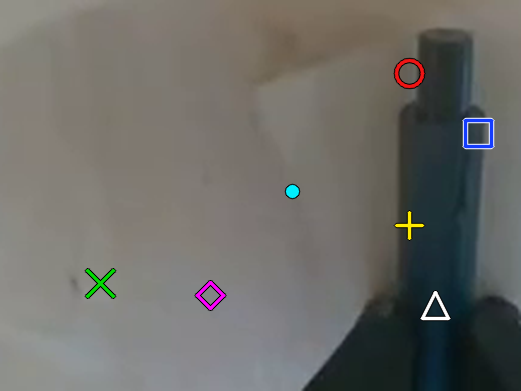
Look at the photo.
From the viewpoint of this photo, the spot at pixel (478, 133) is 92 millimeters away.
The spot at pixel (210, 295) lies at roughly 105 millimeters from the camera.
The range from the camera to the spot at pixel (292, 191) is 98 millimeters.
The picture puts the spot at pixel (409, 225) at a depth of 95 millimeters.
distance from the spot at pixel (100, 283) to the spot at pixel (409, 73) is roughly 48 millimeters
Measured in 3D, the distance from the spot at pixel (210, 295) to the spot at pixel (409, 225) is 28 millimeters.
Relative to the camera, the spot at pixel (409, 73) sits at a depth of 92 millimeters.
